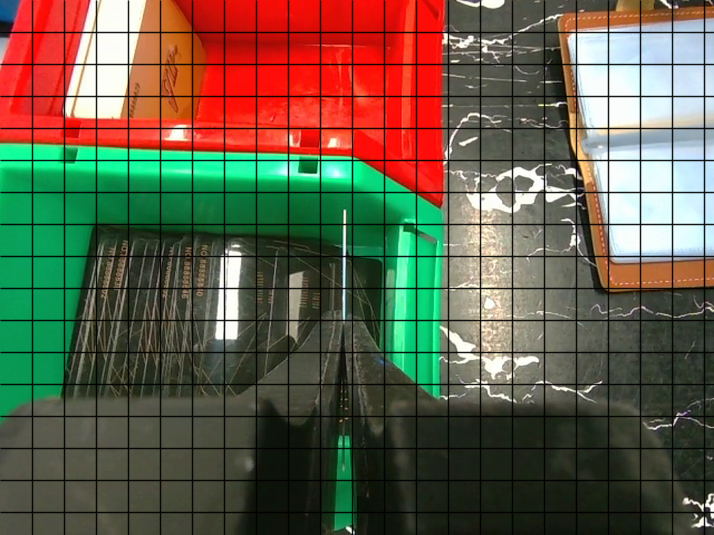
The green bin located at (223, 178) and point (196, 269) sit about 7.2 cm from each other.
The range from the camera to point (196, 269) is 21.3 cm.
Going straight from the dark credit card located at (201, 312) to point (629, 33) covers 27.3 cm.
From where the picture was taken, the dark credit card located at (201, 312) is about 20.8 cm away.
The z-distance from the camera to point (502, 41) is 25.6 cm.
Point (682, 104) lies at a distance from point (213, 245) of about 25.7 cm.
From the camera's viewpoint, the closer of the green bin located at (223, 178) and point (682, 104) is the green bin located at (223, 178).
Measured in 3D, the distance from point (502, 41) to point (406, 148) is 12.4 cm.
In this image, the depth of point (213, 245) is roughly 21.6 cm.
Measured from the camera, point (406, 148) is 19.1 cm away.
